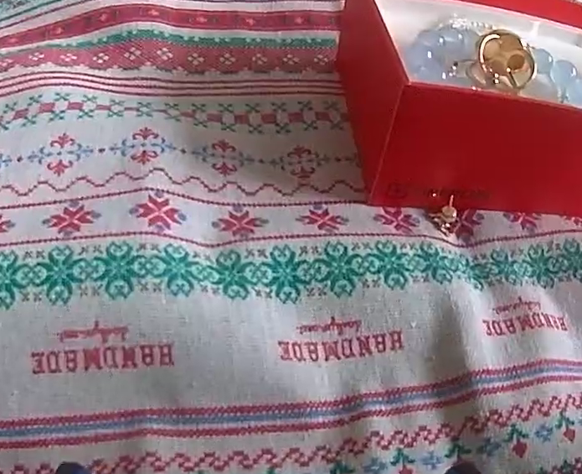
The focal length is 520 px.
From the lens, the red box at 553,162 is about 17.2 centimeters away.
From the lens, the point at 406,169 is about 17.5 centimeters away.
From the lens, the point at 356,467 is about 13.0 centimeters away.
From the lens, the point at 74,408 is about 12.4 centimeters away.
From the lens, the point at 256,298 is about 15.6 centimeters away.
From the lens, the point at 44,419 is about 12.1 centimeters away.
